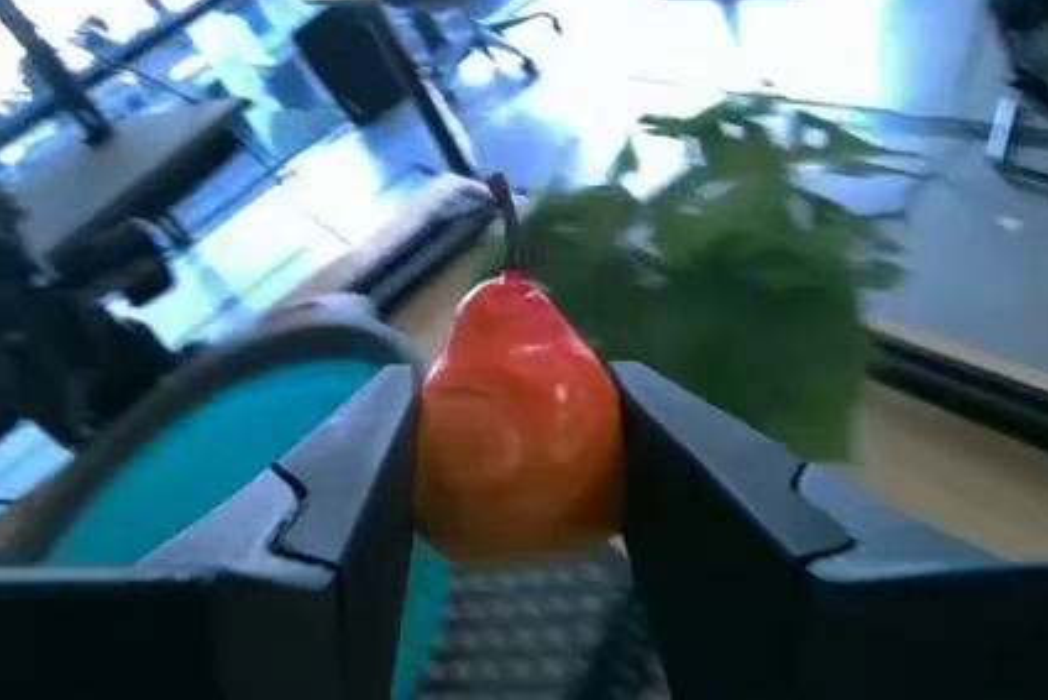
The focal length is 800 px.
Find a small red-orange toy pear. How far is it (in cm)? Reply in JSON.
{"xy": [520, 416], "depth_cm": 9.5}
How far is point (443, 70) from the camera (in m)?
3.728
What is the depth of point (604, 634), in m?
0.262
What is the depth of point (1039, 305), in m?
1.451
